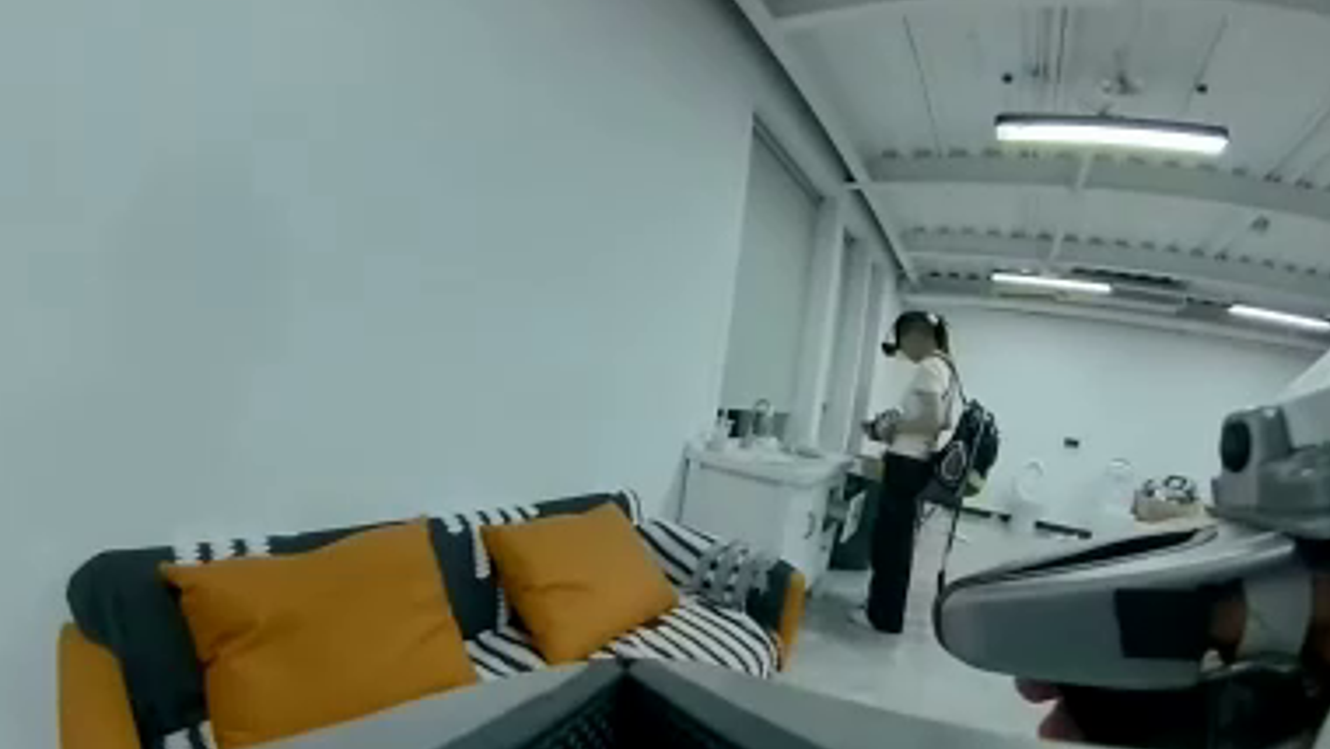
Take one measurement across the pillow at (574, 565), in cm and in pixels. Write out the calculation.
Physical span ≈ 33.3 cm
Opposite edges: (548, 518), (613, 634)
Span in the image = √((613 - 548)² + (634 - 518)²) = 133 px
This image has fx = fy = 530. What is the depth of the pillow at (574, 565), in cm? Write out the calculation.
Distance = focal length · physical span / span in the image = 530 · 33.3 / 133 = 132.7 cm
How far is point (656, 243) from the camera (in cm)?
179.2
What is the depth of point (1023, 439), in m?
4.720
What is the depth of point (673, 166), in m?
1.822
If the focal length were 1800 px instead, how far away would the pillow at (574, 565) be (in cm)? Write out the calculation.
Distance = focal length · physical span / span in the image = 1800 · 33.3 / 133 = 450.7 cm
